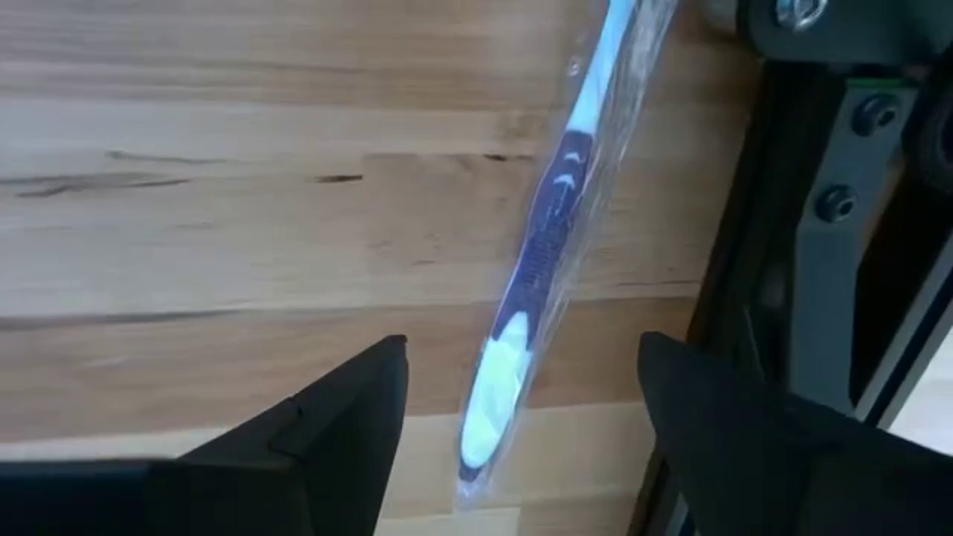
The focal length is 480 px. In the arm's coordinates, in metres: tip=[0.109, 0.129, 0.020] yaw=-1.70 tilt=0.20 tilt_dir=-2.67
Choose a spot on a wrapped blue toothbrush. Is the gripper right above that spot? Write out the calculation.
Wrapped blue toothbrush: pixel (544, 244)
Going straight down, the gripper lands at: (510, 270)
Error right in the picture ~ 0.009 m
Error up in the picture ~ 0.007 m
Picture right, in the arm's axes = (cos(yaw), sin(yaw)) = (cos(-1.70), sin(-1.70)) = (-0.129, -0.992)
Picture up, in the arm's axes = (-sin(yaw), cos(yaw)) = (0.992, -0.129)
Move = error right * picture right + error up * picture up = 0.009 * (-0.129, -0.992) + 0.007 * (0.992, -0.129) = (0.006, -0.010) m
New position = tip + move = (0.109, 0.129) + (0.006, -0.010) = (0.115, 0.119) m
Length of the move = sqrt(0.006**2 + (-0.010)**2) = 0.012 m
Lined up (within 0.02 m)? 0.012 < 0.02, so yes
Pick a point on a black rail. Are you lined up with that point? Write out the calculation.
Black rail: pixel (834, 224)
Going straight down, the gripper lands at: (510, 270)
Error right in the picture ~ 0.072 m
Error up in the picture ~ 0.023 m
Picture right, in the arm's axes = (cos(yaw), sin(yaw)) = (cos(-1.70), sin(-1.70)) = (-0.129, -0.992)
Picture up, in the arm's axes = (-sin(yaw), cos(yaw)) = (0.992, -0.129)
Move = error right * picture right + error up * picture up = 0.072 * (-0.129, -0.992) + 0.023 * (0.992, -0.129) = (0.014, -0.074) m
New position = tip + move = (0.109, 0.129) + (0.014, -0.074) = (0.123, 0.055) m
Length of the move = sqrt(0.014**2 + (-0.074)**2) = 0.075 m
Lined up (within 0.02 m)? 0.075 >= 0.02, so no
